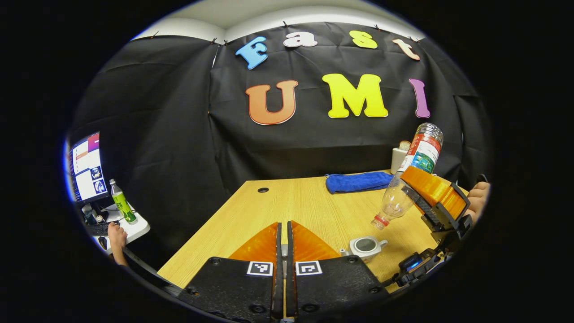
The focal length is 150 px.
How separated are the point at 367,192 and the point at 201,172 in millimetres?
840

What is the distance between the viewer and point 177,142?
1.936 feet

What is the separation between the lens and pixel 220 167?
0.825 metres

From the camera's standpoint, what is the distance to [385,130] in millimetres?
603

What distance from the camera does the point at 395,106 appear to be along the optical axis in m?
0.554

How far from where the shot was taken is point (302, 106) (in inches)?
26.97

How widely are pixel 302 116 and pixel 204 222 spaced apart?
34.71 inches

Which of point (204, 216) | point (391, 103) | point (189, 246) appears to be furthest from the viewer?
point (204, 216)

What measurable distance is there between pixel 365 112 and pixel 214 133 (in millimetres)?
865

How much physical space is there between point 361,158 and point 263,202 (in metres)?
0.540

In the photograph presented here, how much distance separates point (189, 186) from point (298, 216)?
23.97 inches

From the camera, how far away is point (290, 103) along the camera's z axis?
0.696 meters

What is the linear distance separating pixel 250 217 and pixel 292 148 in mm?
442

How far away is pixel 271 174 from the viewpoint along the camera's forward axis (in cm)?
79.6

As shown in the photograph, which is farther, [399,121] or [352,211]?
[399,121]

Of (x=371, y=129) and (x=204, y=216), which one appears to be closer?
(x=371, y=129)

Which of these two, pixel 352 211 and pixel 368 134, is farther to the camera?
pixel 368 134

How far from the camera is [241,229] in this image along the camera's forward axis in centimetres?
35.3

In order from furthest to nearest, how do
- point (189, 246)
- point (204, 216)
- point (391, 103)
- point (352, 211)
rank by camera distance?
point (204, 216) → point (391, 103) → point (352, 211) → point (189, 246)

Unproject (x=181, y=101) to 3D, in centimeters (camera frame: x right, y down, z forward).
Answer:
(-58.2, -39.7, 57.6)

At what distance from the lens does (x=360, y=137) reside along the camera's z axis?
0.644 m

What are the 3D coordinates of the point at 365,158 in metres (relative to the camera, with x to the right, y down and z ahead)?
(0.421, -0.031, 0.670)

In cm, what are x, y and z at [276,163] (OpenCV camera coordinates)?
(-4.4, 0.4, 77.1)
